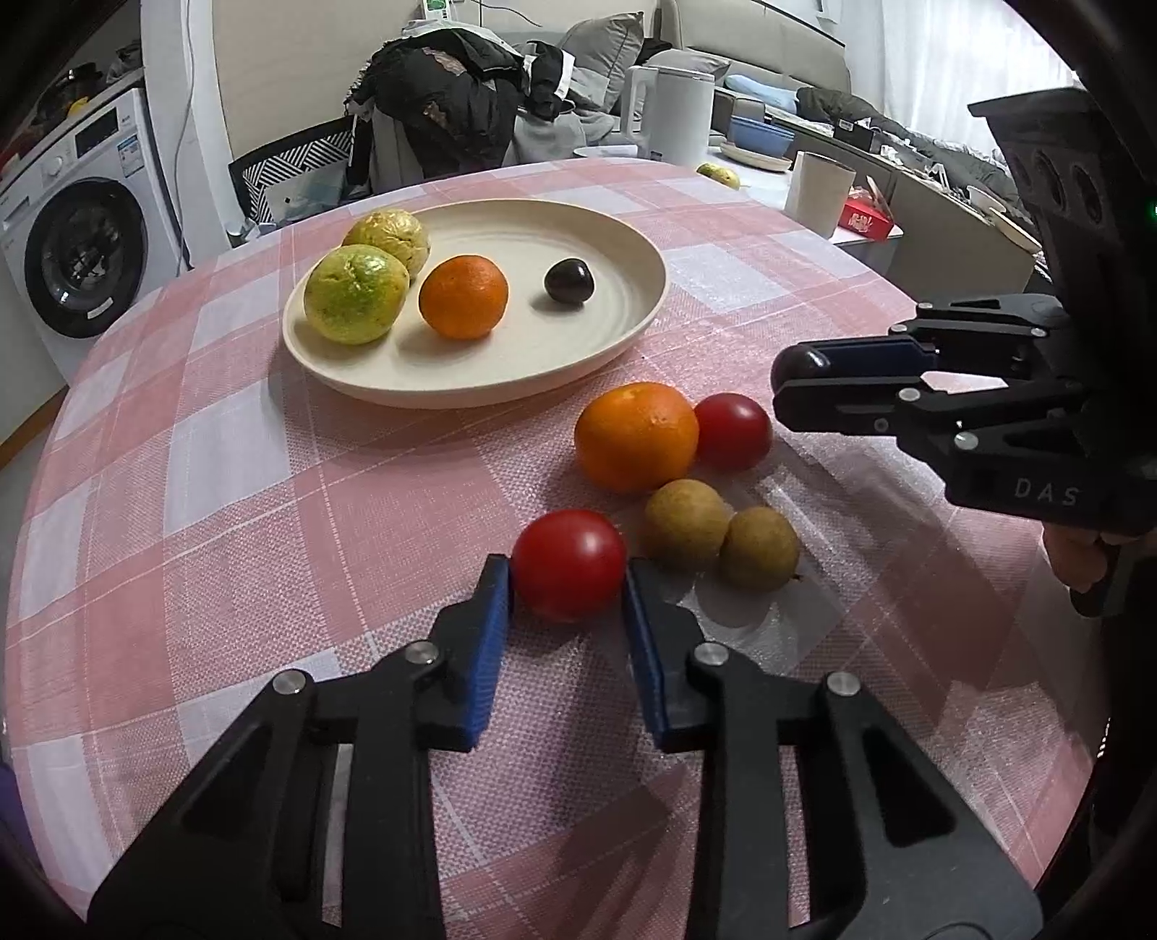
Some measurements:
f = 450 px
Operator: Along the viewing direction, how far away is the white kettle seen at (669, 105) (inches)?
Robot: It's roughly 25.0 in from the lens.
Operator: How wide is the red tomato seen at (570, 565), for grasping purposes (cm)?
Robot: The red tomato seen at (570, 565): about 3.0 cm.
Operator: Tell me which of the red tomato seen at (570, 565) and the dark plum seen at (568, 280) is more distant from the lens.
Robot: It's the dark plum.
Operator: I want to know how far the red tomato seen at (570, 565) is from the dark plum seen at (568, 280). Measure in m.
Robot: Straight line: 0.151 m.
